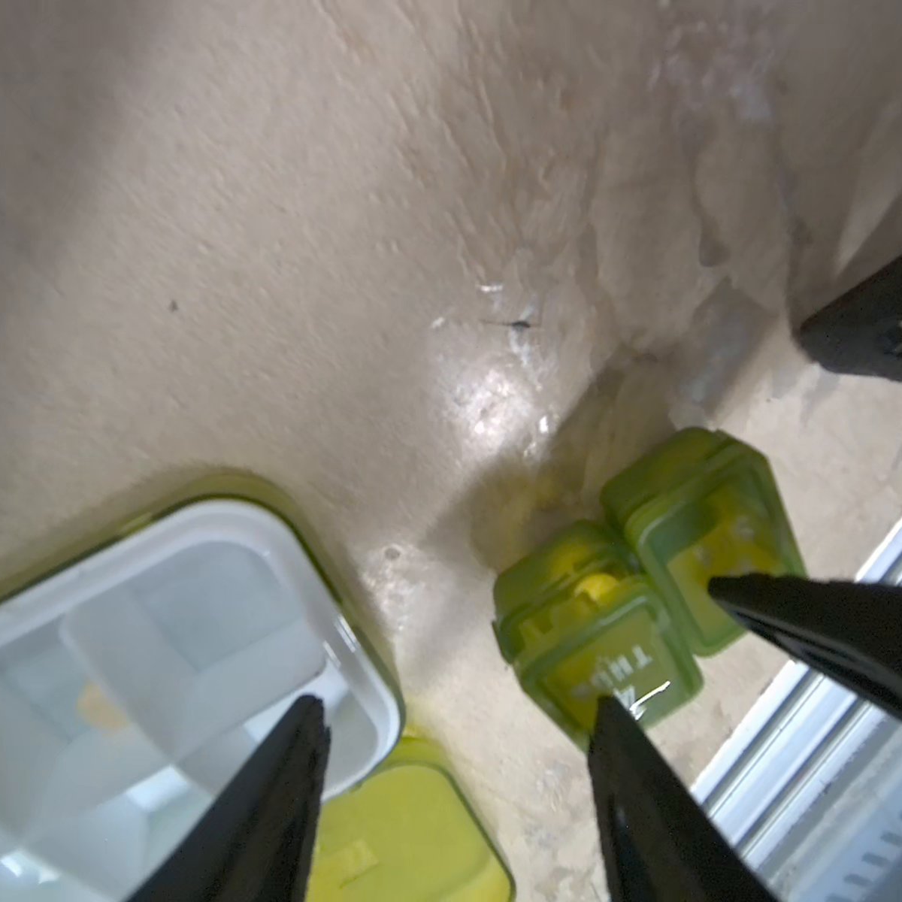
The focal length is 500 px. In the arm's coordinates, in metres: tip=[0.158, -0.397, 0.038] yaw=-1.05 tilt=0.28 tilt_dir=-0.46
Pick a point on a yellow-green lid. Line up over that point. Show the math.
Yellow-green lid: at (404, 847)
Where the gripper would land: (440, 638)
Offset right in the image ≈ -0.011 m
Offset up in the image ≈ -0.055 m
Image right, in the arm's axes = (cos(yaw), sin(yaw)) = (cos(-1.05), sin(-1.05)) = (0.498, -0.867)
Image up, in the arm's axes = (-sin(yaw), cos(yaw)) = (0.867, 0.498)
Move = offset right · image right + offset up · image up = -0.011 · (0.498, -0.867) + (-0.055) · (0.867, 0.498) = (-0.053, -0.018) m
New position = tip + move = (0.158, -0.397) + (-0.053, -0.018) = (0.105, -0.415) m
Length of the move = √((-0.053)² + (-0.018)²) = 0.056 m
Lined up before the move (within 0.02 m)? 0.056 ≥ 0.02, so no
